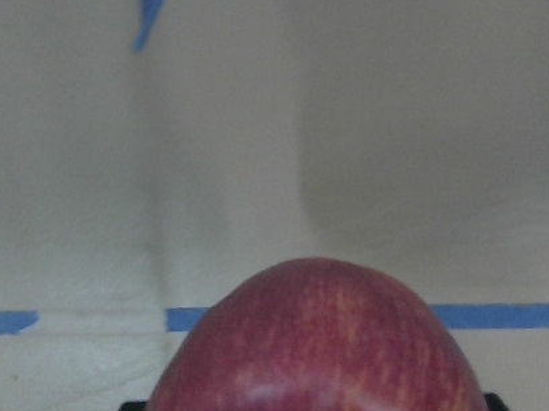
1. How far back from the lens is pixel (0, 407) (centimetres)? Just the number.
27.1
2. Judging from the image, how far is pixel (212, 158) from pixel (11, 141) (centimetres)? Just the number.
7.9
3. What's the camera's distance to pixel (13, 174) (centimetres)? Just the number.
24.0
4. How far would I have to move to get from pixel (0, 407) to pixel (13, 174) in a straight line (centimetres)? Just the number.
10.8
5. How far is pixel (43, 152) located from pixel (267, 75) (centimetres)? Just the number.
9.2
